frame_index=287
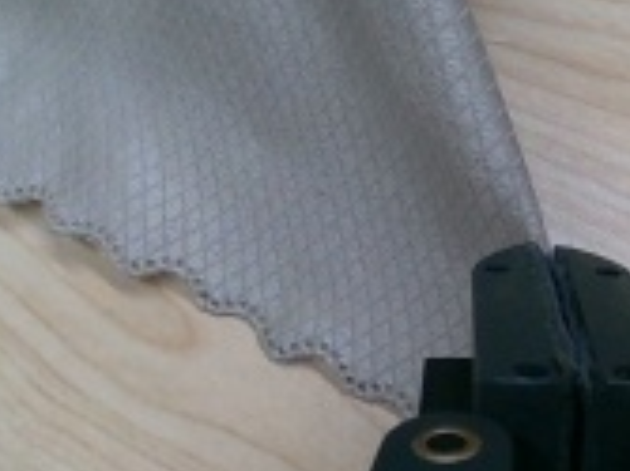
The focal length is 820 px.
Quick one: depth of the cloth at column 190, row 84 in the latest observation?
140 mm.
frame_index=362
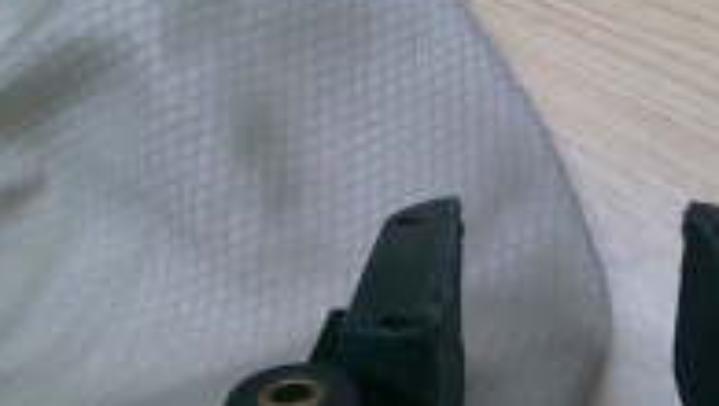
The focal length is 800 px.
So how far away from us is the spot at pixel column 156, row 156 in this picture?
167 mm.
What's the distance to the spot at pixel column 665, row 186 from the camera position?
148 mm.
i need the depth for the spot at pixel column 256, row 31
167 mm.
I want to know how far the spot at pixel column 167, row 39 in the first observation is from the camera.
145 mm.
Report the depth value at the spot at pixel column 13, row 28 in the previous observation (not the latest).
161 mm.
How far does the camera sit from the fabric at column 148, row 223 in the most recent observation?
168 mm.
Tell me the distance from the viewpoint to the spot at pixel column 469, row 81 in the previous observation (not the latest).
112 mm.
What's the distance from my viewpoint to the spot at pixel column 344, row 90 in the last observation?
167 mm.
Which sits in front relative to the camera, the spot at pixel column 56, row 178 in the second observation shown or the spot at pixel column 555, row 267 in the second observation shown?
The spot at pixel column 555, row 267 in the second observation shown.
